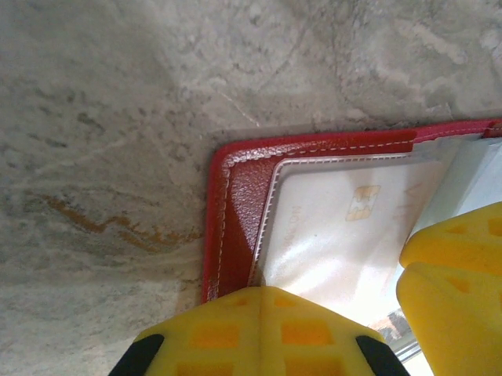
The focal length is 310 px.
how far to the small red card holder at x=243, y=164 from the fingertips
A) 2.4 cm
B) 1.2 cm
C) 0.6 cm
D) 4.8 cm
D) 4.8 cm

